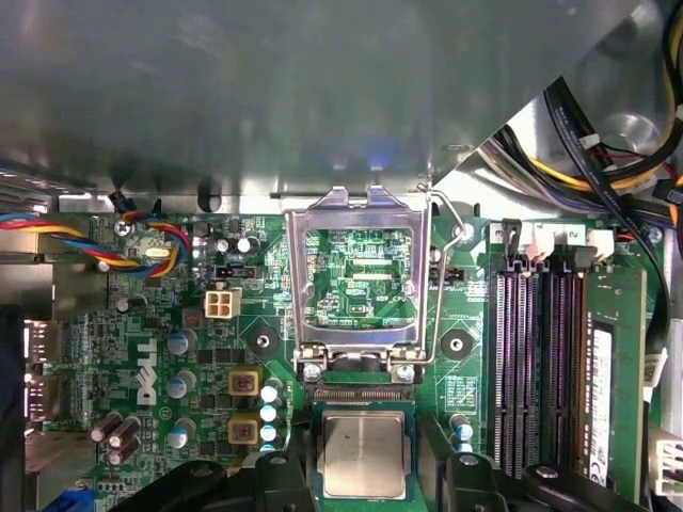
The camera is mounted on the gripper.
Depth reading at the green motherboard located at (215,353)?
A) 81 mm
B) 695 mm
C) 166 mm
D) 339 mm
C
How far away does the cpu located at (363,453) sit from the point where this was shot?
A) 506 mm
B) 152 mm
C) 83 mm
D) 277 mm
B
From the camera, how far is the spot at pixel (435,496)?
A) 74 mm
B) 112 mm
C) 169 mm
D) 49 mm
B
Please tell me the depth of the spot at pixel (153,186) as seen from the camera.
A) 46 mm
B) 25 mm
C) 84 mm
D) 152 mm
D
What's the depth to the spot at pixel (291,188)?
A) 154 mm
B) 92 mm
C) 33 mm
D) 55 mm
A
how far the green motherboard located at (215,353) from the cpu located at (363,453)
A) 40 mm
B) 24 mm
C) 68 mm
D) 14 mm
C
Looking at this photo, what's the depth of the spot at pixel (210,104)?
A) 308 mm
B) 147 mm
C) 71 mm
C
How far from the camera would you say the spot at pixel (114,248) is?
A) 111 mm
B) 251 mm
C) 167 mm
C
